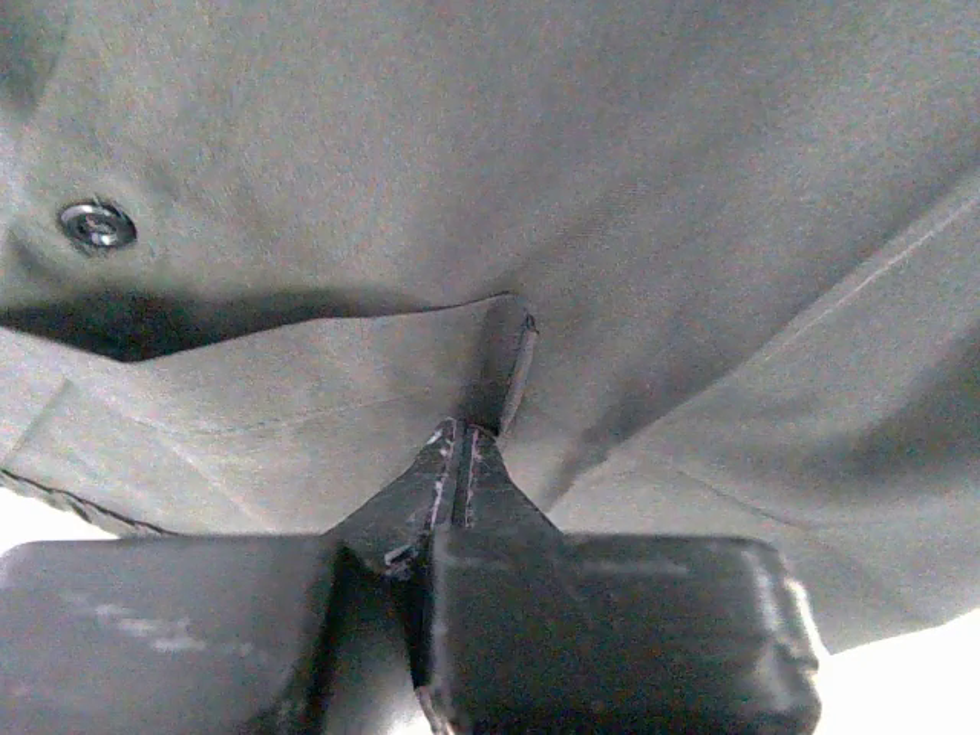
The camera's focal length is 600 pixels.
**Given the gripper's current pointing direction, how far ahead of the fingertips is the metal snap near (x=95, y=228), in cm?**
2.2 cm

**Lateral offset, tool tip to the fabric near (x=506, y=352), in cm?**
right: 1.0 cm

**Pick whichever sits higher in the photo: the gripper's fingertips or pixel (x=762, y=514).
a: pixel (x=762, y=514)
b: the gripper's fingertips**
b

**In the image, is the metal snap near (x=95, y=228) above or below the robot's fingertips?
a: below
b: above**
b

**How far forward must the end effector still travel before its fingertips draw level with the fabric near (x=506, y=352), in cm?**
1.0 cm

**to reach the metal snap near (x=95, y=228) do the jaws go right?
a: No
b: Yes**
a

